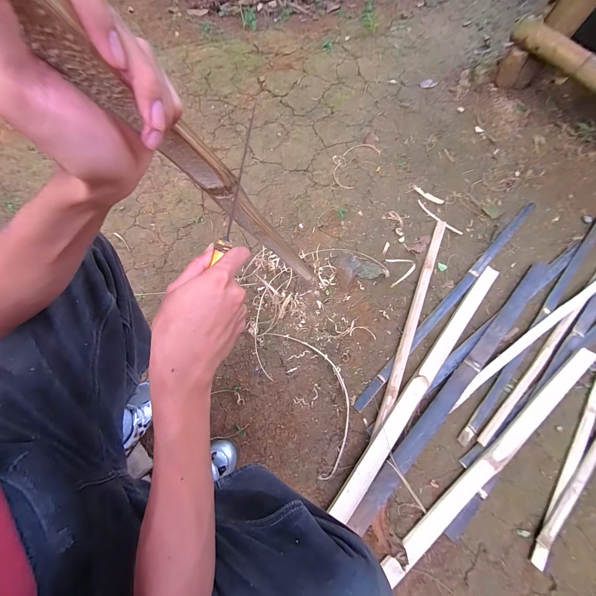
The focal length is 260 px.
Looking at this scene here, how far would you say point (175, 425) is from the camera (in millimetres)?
213

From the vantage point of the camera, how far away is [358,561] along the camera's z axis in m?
0.247

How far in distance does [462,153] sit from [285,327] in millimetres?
899

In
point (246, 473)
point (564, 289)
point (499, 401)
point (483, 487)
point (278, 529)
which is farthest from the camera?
point (564, 289)

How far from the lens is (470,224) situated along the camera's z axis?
32.93 inches

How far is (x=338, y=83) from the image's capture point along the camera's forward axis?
40.12 inches

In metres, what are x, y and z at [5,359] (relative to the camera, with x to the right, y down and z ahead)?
(-0.358, 0.075, 0.314)

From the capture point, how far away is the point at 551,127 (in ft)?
3.161

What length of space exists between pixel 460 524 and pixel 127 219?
1231 mm

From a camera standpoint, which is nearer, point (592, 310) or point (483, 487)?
point (483, 487)

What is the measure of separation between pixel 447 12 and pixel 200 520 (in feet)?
6.530

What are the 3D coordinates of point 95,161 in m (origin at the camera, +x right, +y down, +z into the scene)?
(-0.114, -0.076, 0.144)

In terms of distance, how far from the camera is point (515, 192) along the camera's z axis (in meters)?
0.882

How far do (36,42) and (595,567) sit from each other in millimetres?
1181

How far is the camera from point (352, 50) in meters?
1.098

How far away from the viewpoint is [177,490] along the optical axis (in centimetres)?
21.9

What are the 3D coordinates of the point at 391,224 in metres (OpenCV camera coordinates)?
(0.306, -0.239, 0.836)

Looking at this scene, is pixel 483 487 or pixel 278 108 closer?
pixel 483 487

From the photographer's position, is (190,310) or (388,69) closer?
(190,310)

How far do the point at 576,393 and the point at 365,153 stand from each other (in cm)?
95.2

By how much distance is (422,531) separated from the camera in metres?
0.587

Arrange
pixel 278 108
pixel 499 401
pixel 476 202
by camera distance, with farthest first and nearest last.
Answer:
pixel 278 108
pixel 476 202
pixel 499 401

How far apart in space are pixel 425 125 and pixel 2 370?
51.11 inches
